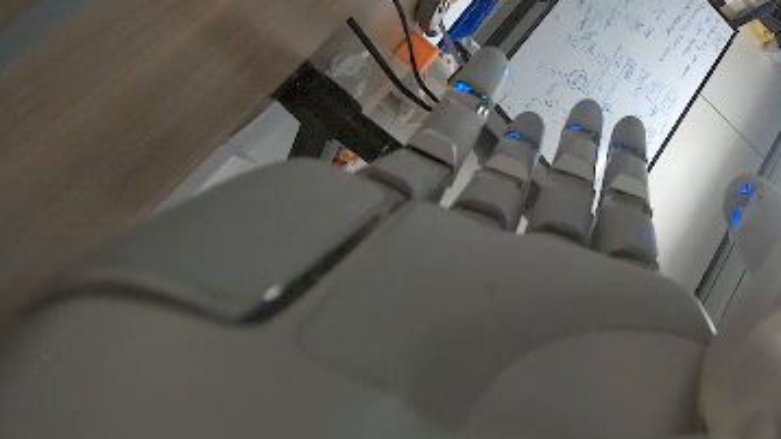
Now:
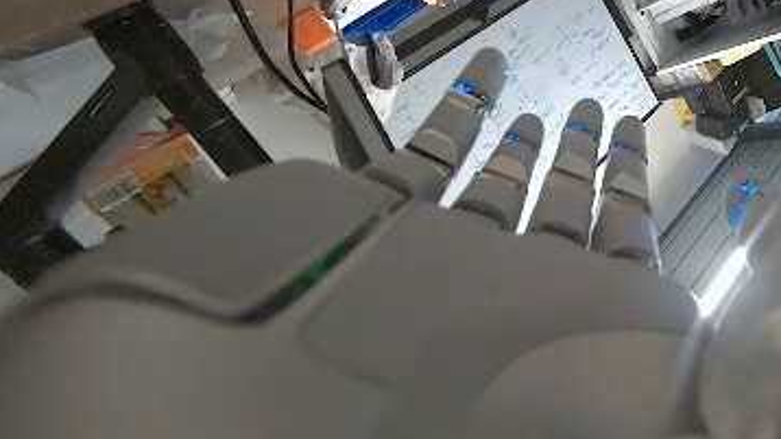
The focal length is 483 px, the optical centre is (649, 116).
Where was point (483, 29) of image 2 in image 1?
[552, 7]
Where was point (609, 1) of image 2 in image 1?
out of view
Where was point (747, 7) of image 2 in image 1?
out of view
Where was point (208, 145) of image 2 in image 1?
hidden
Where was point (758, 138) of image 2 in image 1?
out of view
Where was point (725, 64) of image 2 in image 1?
out of view
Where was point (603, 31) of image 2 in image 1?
out of view
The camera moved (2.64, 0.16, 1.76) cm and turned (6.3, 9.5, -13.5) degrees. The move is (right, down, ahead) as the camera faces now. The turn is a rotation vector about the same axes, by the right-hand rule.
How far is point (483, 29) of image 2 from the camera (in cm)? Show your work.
Match in image 1: (552, 7)
Lens distortion: small, but non-square pixels can throw off triangulation
Depth ≈ 197.8 cm
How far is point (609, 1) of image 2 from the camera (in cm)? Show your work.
Match in image 1: out of view, so can't triangulate
Depth ≈ 233.6 cm
